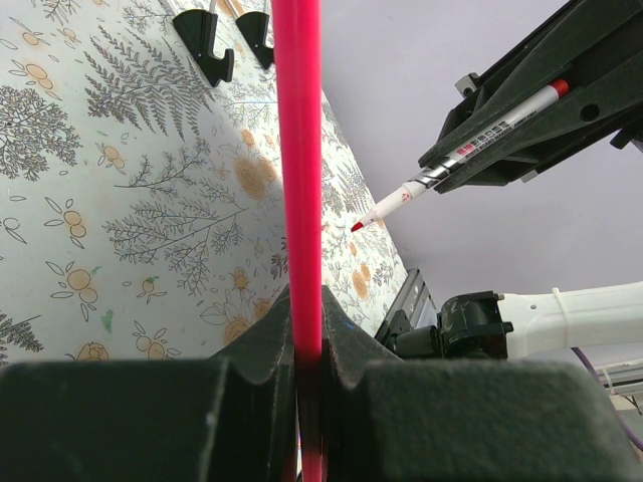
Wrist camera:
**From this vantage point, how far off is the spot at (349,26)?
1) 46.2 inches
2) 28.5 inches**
2

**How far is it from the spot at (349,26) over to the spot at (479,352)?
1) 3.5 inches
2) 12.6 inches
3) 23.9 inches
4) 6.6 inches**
3

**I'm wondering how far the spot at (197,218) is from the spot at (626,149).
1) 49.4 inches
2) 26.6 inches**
2

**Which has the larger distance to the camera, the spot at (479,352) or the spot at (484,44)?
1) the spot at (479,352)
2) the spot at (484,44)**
2

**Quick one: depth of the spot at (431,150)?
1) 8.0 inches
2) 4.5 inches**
1

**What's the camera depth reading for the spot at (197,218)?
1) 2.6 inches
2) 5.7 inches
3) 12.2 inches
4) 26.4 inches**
3

